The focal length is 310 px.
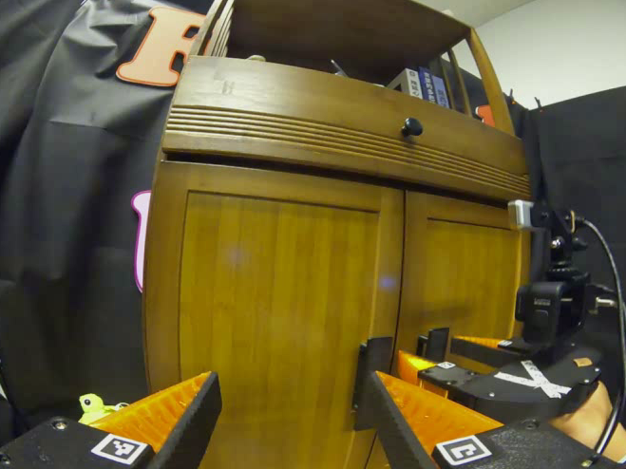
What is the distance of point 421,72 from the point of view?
61.9 centimetres

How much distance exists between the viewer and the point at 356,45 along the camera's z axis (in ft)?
2.103

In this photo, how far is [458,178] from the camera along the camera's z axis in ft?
1.192

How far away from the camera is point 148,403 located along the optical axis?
9.6cm

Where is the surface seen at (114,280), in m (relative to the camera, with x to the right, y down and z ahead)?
(-0.417, 0.110, 0.536)

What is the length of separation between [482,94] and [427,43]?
0.441m

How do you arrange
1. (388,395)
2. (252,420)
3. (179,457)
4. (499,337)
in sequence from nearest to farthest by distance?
(179,457), (388,395), (252,420), (499,337)

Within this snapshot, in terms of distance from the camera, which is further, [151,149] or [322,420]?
[151,149]

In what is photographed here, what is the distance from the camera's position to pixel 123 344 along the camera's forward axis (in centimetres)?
53.0

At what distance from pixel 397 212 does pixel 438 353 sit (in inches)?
7.72

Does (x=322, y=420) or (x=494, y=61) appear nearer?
(x=322, y=420)

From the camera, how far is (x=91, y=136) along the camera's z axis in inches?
18.79

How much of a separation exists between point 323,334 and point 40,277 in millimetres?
529

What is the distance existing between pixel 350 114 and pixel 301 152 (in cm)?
8.9

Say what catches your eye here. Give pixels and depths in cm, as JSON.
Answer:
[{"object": "shoe cabinet", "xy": [269, 309], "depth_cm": 28.3}]

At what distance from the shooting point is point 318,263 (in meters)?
0.304

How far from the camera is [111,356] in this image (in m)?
0.514

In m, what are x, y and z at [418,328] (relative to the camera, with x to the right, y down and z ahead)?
(0.129, 0.129, 0.336)
